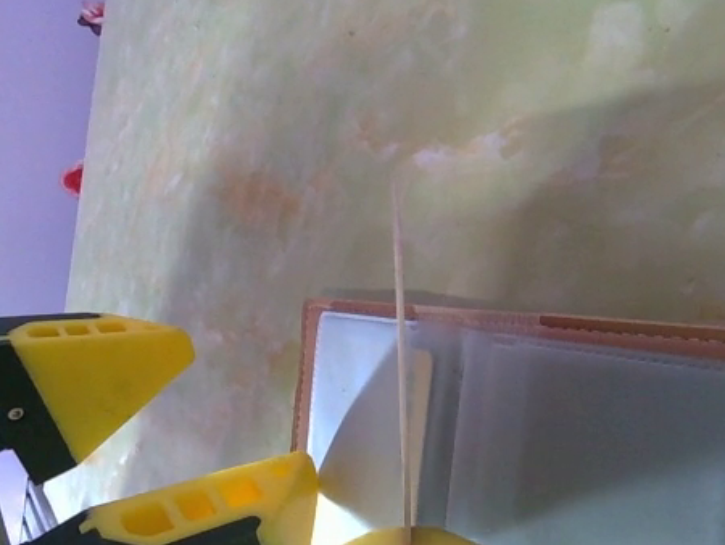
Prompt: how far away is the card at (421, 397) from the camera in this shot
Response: Approx. 6 inches.

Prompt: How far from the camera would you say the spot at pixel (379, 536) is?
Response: Approx. 3 inches.

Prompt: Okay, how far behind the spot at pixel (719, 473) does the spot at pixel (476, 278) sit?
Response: Approx. 2 inches.

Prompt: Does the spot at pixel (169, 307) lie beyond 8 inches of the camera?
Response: Yes.

